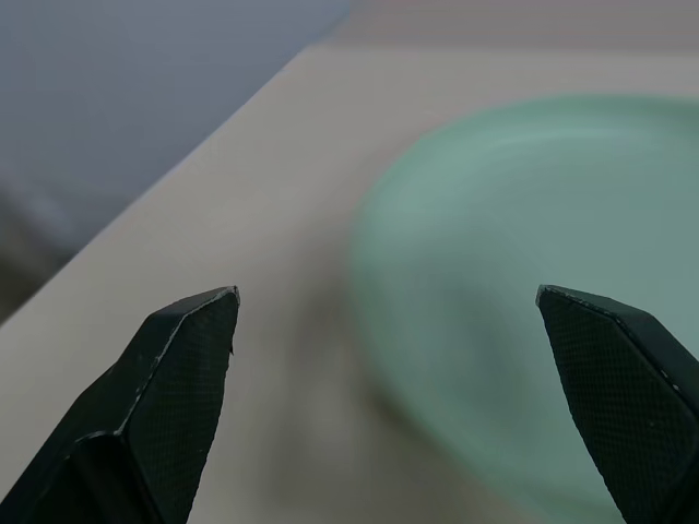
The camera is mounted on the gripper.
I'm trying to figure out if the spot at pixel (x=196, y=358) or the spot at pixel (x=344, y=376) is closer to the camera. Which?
The spot at pixel (x=196, y=358)
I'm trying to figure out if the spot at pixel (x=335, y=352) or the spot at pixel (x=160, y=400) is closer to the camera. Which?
The spot at pixel (x=160, y=400)
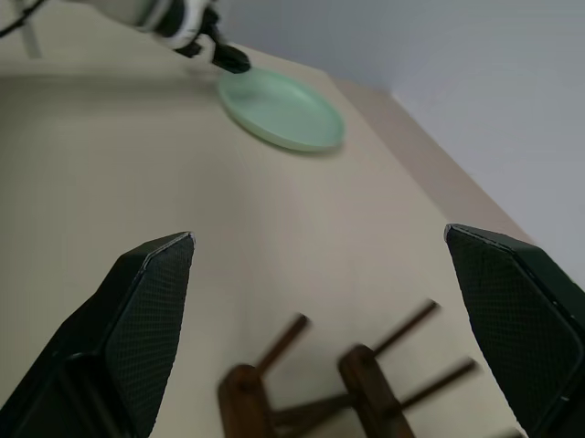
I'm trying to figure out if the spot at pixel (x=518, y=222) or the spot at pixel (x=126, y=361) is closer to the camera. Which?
The spot at pixel (x=126, y=361)
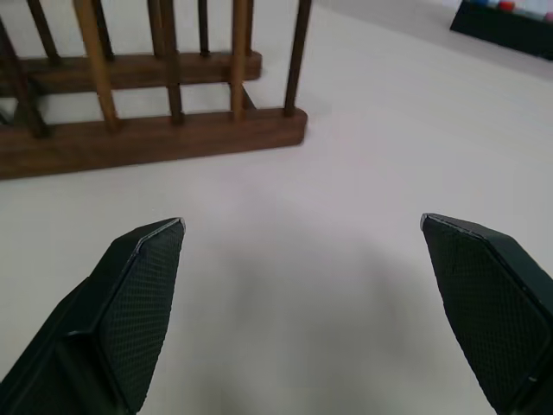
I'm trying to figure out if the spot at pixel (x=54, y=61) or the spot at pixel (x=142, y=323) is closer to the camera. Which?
The spot at pixel (x=142, y=323)
